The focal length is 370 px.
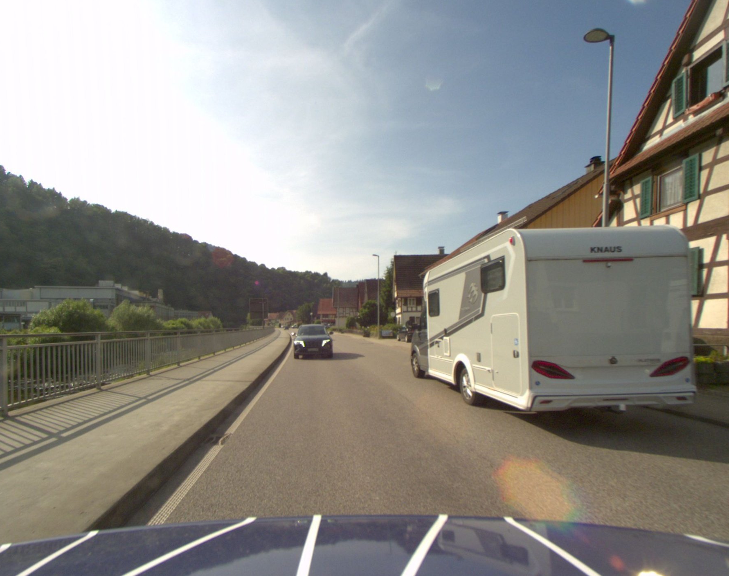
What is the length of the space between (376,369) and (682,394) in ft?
33.8

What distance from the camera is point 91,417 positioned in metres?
5.38

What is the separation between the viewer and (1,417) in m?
4.59

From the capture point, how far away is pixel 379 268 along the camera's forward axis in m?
36.5

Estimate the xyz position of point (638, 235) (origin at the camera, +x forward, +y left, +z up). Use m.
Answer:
(4.25, -2.71, 0.50)

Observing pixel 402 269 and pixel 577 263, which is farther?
pixel 402 269

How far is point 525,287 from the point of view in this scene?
527 centimetres

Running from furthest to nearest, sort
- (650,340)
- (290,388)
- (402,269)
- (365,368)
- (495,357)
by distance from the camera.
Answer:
1. (402,269)
2. (365,368)
3. (290,388)
4. (495,357)
5. (650,340)

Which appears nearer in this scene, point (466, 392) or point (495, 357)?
point (495, 357)

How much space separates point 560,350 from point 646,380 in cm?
77

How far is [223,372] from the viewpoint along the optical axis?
1127 centimetres

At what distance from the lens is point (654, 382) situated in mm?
4015

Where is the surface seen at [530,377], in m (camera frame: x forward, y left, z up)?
(4.82, -2.01, -1.13)

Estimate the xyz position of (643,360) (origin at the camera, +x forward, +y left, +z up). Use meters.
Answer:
(4.02, -2.71, -0.74)

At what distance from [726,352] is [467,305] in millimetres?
3250

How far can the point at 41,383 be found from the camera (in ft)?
17.7

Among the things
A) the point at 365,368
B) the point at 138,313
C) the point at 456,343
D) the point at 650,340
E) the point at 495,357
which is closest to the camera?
the point at 650,340

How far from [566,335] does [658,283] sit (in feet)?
3.07

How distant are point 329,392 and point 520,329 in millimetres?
5450

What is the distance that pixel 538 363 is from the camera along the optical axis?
4688mm

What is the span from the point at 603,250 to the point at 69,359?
828 centimetres

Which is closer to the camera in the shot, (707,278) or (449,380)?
(707,278)

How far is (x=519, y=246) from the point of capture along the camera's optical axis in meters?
5.20
